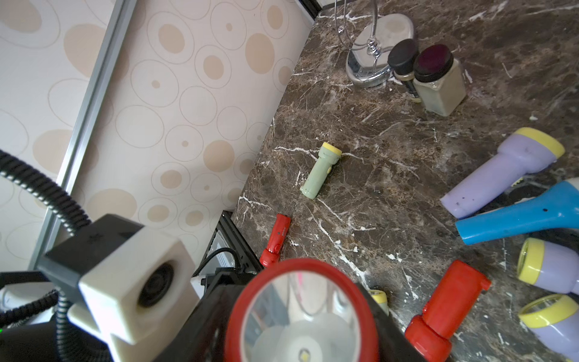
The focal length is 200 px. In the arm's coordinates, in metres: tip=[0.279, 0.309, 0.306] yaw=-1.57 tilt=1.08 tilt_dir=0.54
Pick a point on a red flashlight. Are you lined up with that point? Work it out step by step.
Red flashlight: at (270, 255)
Going straight down, the gripper lands at: (432, 278)
Error right in the image ≈ -0.322 m
Error up in the image ≈ 0.038 m
Image right, in the arm's axes = (cos(yaw), sin(yaw)) = (cos(-1.57), sin(-1.57)) = (0.001, -1.000)
Image up, in the arm's axes = (-sin(yaw), cos(yaw)) = (1.000, 0.001)
Move = error right × image right + error up × image up = -0.322 × (0.001, -1.000) + 0.038 × (1.000, 0.001) = (0.038, 0.322) m
Target = tip + move = (0.279, 0.309) + (0.038, 0.322) = (0.317, 0.631) m
Length of the move = √(0.038² + 0.322²) = 0.324 m
Lined up (within 0.02 m)? 0.324 ≥ 0.02, so no
